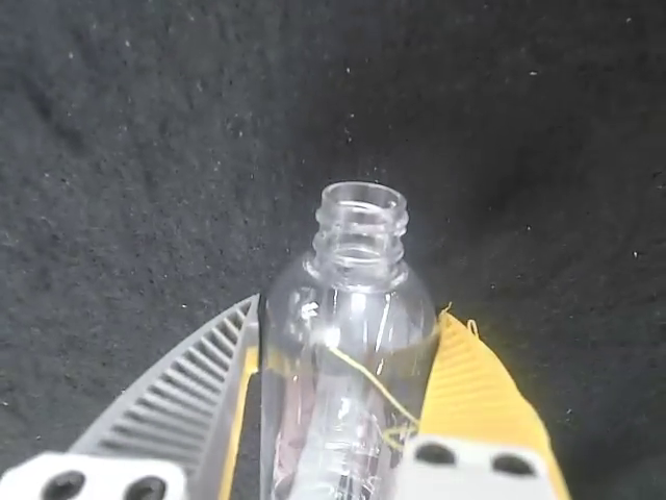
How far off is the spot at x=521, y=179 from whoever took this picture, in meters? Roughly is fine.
The camera is 0.15 m from the spot at x=521, y=179.

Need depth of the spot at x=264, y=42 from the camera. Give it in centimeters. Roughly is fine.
Close to 13 cm.

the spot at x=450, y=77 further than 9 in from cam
no

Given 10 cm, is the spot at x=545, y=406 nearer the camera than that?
no

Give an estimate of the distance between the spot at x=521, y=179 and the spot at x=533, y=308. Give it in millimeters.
50 mm or so.

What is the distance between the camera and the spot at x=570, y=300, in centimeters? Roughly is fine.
That's 17 cm.

